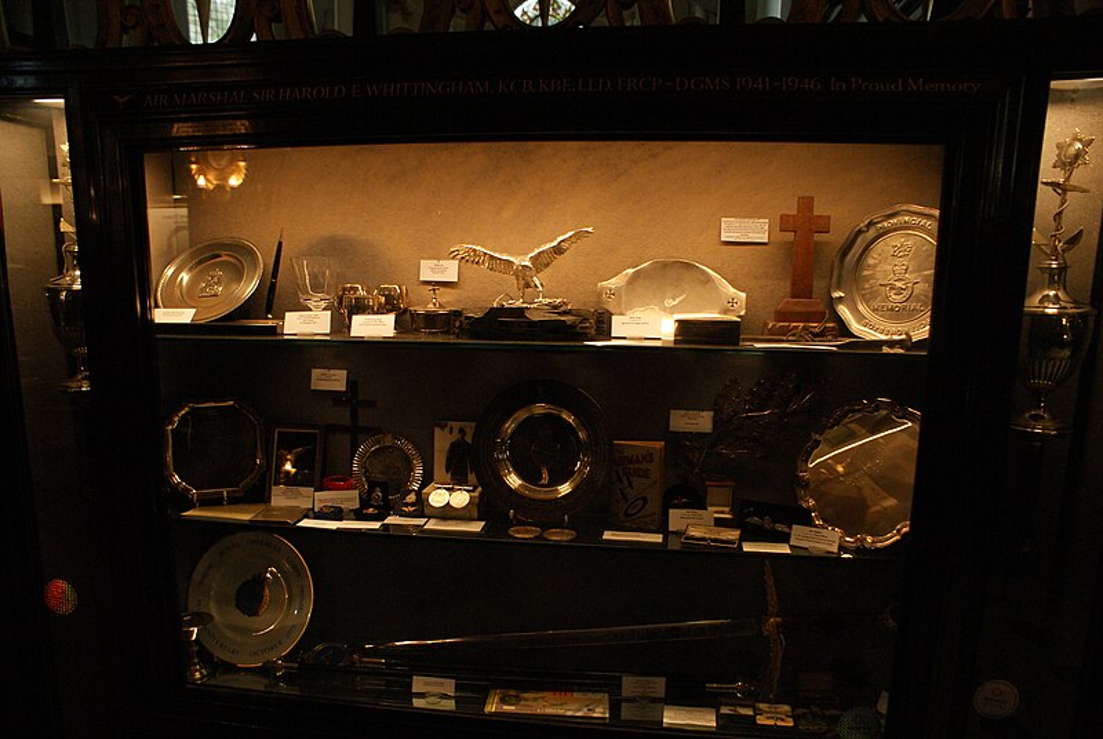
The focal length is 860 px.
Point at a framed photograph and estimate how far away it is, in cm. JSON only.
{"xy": [295, 463], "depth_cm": 202.0}
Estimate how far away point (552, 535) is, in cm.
184.3
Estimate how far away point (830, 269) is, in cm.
188.5
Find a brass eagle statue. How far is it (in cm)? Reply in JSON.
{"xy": [521, 264], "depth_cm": 186.5}
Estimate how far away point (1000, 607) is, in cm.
157.6
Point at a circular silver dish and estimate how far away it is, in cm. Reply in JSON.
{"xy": [888, 275], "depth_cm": 181.4}
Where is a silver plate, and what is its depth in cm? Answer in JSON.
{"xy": [862, 473], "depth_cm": 179.5}
